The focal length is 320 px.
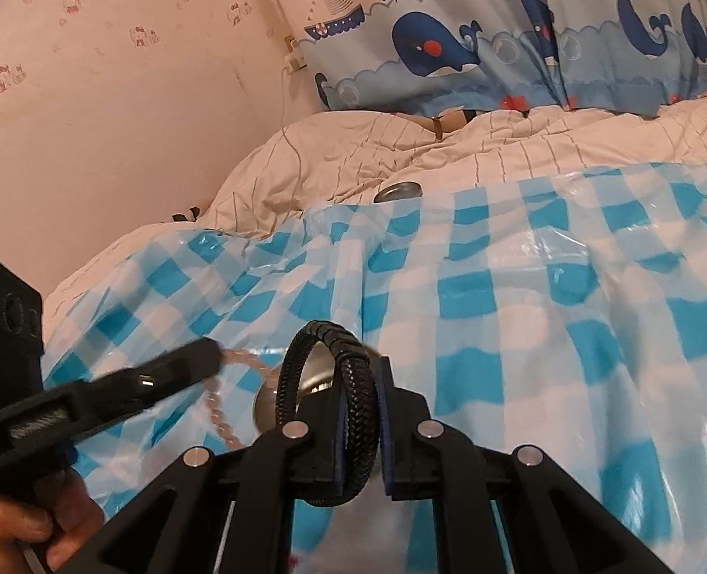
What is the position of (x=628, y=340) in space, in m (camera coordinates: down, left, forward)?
(0.034, -0.179, 0.148)

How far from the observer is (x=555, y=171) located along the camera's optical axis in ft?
1.461

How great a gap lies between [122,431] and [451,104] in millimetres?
1071

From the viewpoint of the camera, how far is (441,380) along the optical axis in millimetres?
225

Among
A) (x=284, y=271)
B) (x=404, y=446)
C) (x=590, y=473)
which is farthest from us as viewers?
(x=284, y=271)

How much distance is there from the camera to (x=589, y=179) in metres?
0.331

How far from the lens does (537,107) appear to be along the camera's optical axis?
673mm

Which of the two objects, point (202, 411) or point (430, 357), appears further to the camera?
point (202, 411)

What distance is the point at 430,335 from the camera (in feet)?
0.892

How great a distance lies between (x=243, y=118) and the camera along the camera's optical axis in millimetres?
1060

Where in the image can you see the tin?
(270, 402)

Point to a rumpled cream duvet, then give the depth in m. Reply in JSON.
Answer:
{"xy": [465, 161], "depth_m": 0.618}

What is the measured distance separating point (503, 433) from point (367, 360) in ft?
0.354

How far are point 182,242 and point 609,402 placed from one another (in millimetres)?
570

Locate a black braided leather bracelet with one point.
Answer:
(356, 410)

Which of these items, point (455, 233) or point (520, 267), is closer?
point (520, 267)

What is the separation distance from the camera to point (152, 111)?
73.9 cm

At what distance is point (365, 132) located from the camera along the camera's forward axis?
2.969 ft

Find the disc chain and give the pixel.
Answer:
(218, 405)

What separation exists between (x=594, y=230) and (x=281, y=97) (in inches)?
44.93

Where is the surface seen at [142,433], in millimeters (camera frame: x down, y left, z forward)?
(168, 245, 281)
